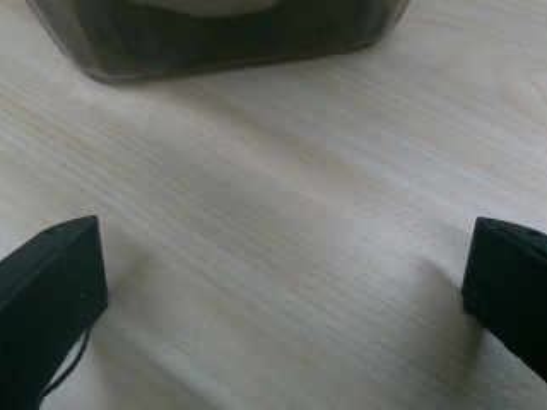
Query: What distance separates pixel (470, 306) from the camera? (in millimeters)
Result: 94
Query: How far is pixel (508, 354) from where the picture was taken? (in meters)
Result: 0.094
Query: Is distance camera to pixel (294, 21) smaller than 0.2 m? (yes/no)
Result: Yes.
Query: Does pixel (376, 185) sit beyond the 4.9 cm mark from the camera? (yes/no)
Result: Yes.
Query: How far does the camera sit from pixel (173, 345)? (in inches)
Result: 3.5
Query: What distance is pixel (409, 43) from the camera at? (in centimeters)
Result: 14.3
